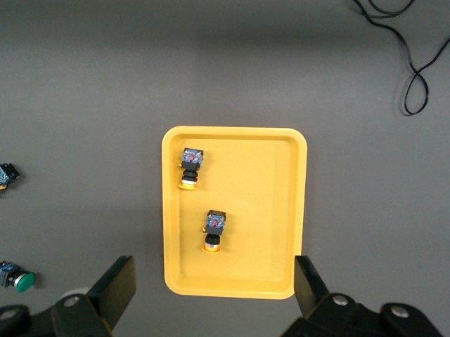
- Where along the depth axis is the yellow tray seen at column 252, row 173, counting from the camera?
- 52.9 centimetres
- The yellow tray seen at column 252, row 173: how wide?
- 26.3 centimetres
